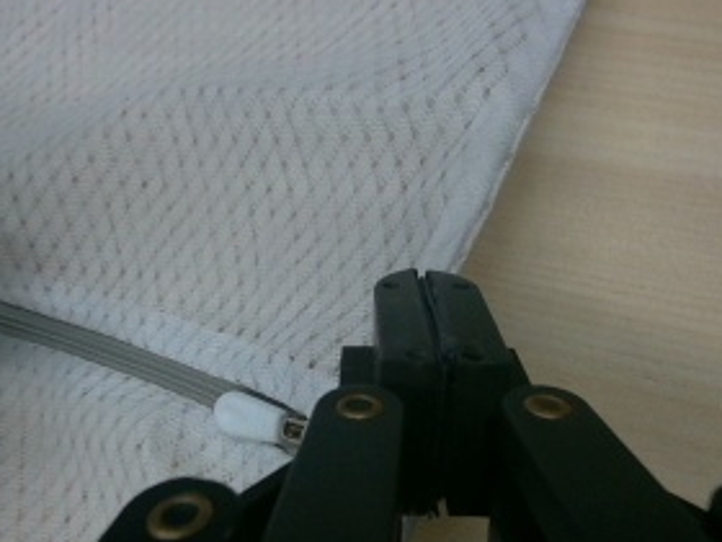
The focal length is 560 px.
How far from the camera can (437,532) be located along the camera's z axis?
0.127 metres

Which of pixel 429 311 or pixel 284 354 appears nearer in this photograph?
pixel 429 311

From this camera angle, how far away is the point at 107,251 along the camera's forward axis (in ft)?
0.562

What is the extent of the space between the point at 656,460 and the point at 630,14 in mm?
122

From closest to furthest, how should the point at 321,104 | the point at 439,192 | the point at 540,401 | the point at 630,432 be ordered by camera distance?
1. the point at 540,401
2. the point at 630,432
3. the point at 439,192
4. the point at 321,104

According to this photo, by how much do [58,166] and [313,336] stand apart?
110 mm

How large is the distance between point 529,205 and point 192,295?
97mm

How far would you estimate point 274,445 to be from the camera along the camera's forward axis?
12.2cm

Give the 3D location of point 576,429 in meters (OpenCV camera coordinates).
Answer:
(0.027, 0.020, 0.068)

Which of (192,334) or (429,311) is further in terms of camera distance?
(192,334)

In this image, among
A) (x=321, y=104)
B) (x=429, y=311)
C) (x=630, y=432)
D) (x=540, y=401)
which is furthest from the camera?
(x=321, y=104)

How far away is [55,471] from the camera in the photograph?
0.475 feet

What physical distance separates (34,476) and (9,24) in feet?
0.560

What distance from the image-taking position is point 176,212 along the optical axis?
6.72 inches

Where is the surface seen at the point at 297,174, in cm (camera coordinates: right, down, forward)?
(-1.8, -2.8, 16.4)

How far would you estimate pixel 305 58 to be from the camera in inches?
7.03

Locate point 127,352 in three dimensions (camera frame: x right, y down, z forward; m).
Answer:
(-0.066, 0.023, 0.159)

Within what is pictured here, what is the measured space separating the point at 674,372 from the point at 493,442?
2.93 inches

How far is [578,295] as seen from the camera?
5.40 inches

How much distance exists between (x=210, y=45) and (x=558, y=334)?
0.477 feet

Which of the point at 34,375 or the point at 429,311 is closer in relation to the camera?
the point at 429,311

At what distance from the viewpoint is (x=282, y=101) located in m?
0.173

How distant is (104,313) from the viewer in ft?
0.543
